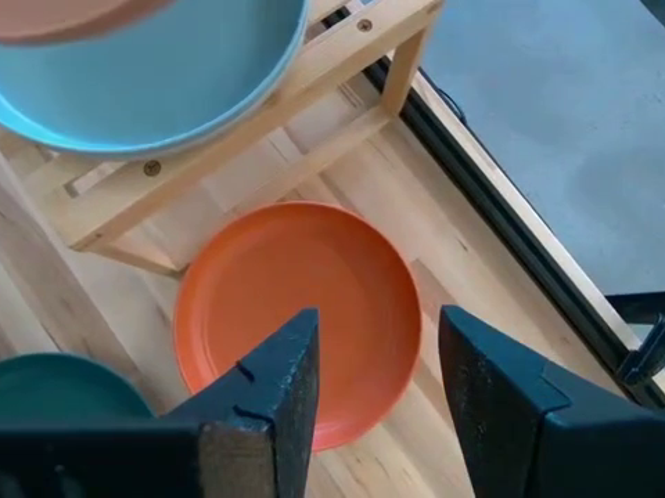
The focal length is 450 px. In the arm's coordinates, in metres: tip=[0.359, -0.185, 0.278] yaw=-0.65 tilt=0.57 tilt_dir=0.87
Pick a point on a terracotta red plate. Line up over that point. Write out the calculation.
Terracotta red plate: at (298, 256)
Where the gripper would land: (341, 338)
Gap right in the picture ≈ -0.038 m
Gap up in the picture ≈ 0.069 m
Picture right, in the arm's axes = (cos(yaw), sin(yaw)) = (cos(-0.65), sin(-0.65)) = (0.796, -0.605)
Picture up, in the arm's axes = (-sin(yaw), cos(yaw)) = (0.605, 0.796)
Move = gap right × picture right + gap up × picture up = -0.038 × (0.796, -0.605) + 0.069 × (0.605, 0.796) = (0.011, 0.078) m
New position = tip + move = (0.359, -0.185) + (0.011, 0.078) = (0.370, -0.107) m
Length of the move = √(0.011² + 0.078²) = 0.079 m
Lined up before moving (within 0.02 m)? 0.079 ≥ 0.02, so no
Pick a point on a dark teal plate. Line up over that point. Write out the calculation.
Dark teal plate: at (43, 386)
Where the gripper would land: (341, 338)
Gap right in the picture ≈ -0.238 m
Gap up in the picture ≈ -0.038 m
Picture right, in the arm's axes = (cos(yaw), sin(yaw)) = (cos(-0.65), sin(-0.65)) = (0.796, -0.605)
Picture up, in the arm's axes = (-sin(yaw), cos(yaw)) = (0.605, 0.796)
Move = gap right × picture right + gap up × picture up = -0.238 × (0.796, -0.605) + (-0.038) × (0.605, 0.796) = (-0.212, 0.114) m
New position = tip + move = (0.359, -0.185) + (-0.212, 0.114) = (0.147, -0.071) m
Length of the move = √((-0.212)² + 0.114²) = 0.241 m
Lined up before moving (within 0.02 m)? 0.241 ≥ 0.02, so no
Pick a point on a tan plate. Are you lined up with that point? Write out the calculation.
Tan plate: at (9, 21)
Where the gripper would land: (341, 338)
Gap right in the picture ≈ -0.120 m
Gap up in the picture ≈ 0.102 m
Picture right, in the arm's axes = (cos(yaw), sin(yaw)) = (cos(-0.65), sin(-0.65)) = (0.796, -0.605)
Picture up, in the arm's axes = (-sin(yaw), cos(yaw)) = (0.605, 0.796)
Move = gap right × picture right + gap up × picture up = -0.120 × (0.796, -0.605) + 0.102 × (0.605, 0.796) = (-0.034, 0.154) m
New position = tip + move = (0.359, -0.185) + (-0.034, 0.154) = (0.325, -0.031) m
Length of the move = √((-0.034)² + 0.154²) = 0.158 m
Lined up (within 0.02 m)? 0.158 ≥ 0.02, so no
